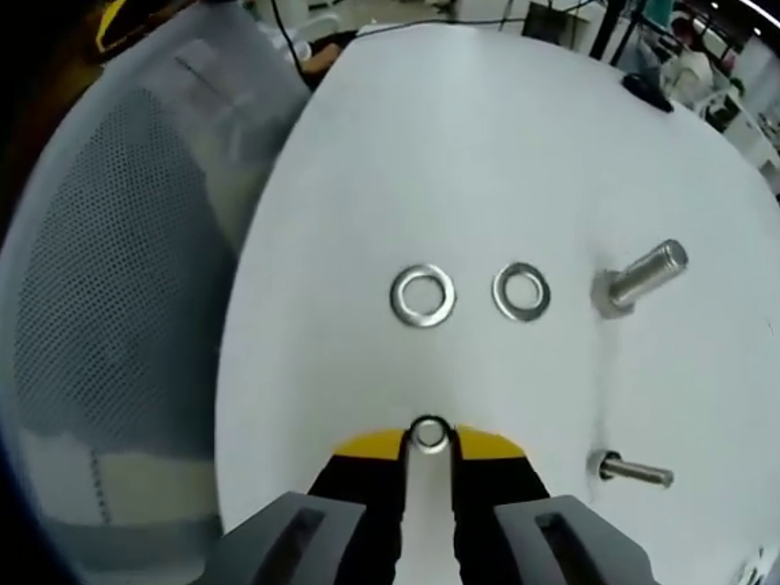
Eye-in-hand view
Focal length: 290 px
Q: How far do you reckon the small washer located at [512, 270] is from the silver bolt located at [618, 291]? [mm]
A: about 67 mm
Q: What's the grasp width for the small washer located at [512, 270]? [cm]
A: about 3.5 cm
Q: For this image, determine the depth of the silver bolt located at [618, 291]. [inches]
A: about 5.5 in
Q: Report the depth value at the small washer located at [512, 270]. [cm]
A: about 16.3 cm
